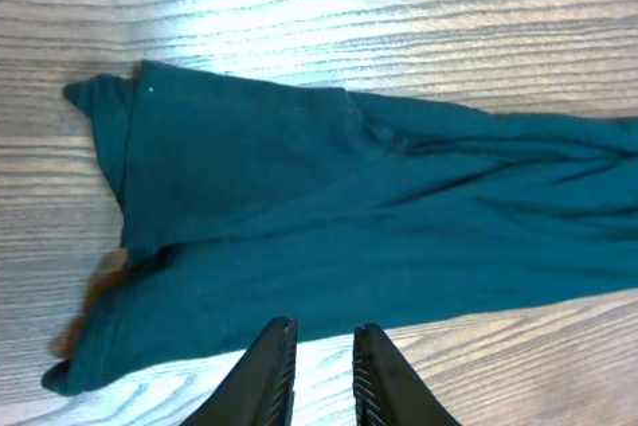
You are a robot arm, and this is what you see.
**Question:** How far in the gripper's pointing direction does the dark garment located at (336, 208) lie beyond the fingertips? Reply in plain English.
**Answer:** Depth-wise, along the approach, the dark garment located at (336, 208) lies in front of the fingers by 18 cm.

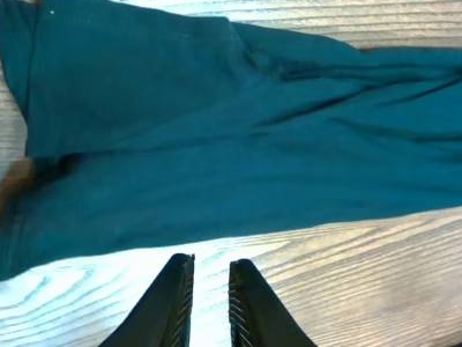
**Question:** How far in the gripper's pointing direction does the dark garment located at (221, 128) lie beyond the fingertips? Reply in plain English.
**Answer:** Depth-wise, along the approach, the dark garment located at (221, 128) lies in front of the fingers by 18 cm.

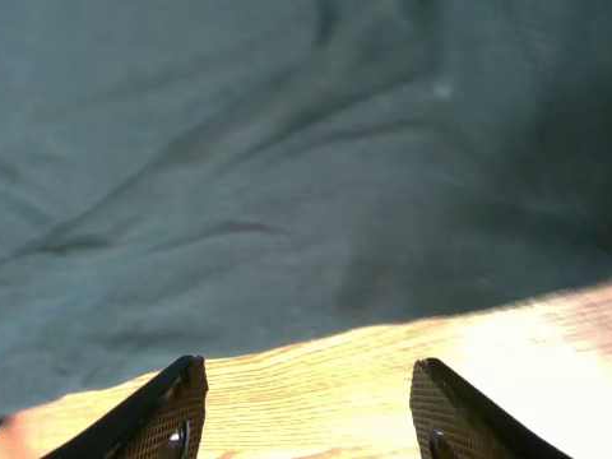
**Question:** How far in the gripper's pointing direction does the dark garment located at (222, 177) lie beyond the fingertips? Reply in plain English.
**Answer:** Depth-wise, along the approach, the dark garment located at (222, 177) lies in front of the fingers by 9 cm.

